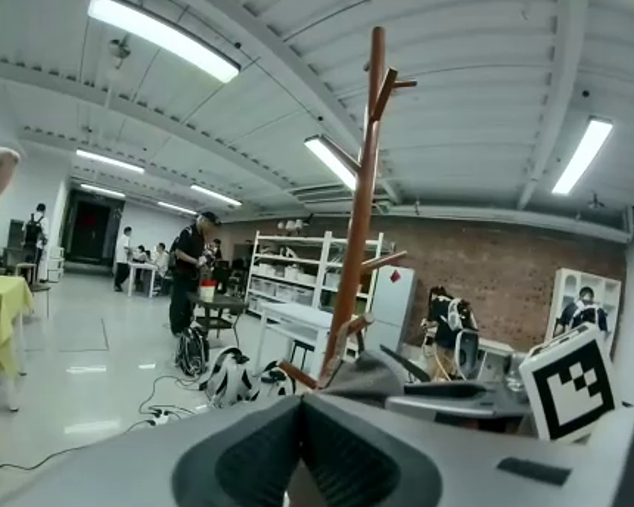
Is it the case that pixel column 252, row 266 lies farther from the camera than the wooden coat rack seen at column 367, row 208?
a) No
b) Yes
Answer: b
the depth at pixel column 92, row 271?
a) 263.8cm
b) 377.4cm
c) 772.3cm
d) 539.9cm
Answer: b
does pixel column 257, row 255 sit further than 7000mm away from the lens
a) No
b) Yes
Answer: a
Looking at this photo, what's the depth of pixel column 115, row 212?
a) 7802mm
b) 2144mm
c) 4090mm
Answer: c
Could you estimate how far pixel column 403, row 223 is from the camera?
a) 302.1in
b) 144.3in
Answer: b
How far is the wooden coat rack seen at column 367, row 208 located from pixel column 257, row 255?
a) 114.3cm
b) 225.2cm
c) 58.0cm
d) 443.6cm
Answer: d
